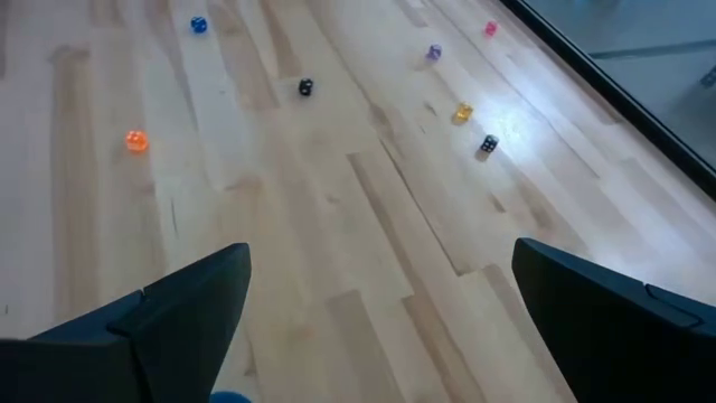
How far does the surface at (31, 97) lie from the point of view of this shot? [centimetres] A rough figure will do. Its depth is about 35 cm.
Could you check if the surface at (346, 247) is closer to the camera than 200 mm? no
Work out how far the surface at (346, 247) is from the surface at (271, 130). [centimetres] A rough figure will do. 15 cm
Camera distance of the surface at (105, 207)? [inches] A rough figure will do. It's about 12 in away.
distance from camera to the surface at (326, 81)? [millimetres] It's 434 mm away.
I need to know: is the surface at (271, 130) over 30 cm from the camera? yes
